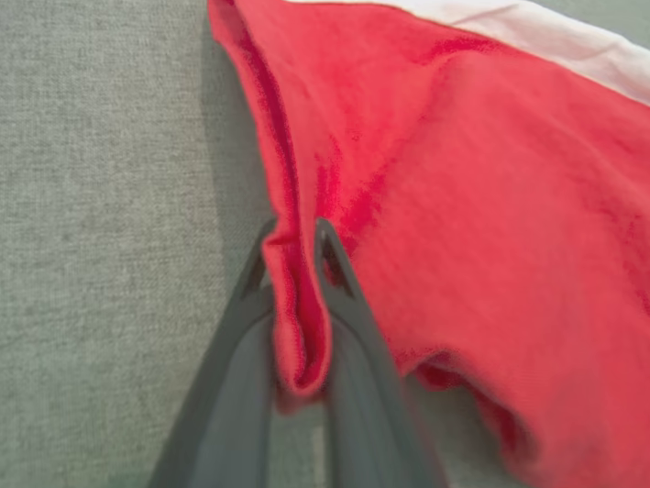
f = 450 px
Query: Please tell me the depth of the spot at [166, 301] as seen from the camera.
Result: Approximately 0.104 m.
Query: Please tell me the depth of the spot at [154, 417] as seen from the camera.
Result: Approximately 0.093 m.
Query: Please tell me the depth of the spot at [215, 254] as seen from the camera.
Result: Approximately 0.112 m.
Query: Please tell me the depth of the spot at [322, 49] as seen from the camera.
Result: Approximately 0.156 m.
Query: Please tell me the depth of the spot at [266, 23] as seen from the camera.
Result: Approximately 0.144 m.
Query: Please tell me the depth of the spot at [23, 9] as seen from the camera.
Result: Approximately 0.126 m.
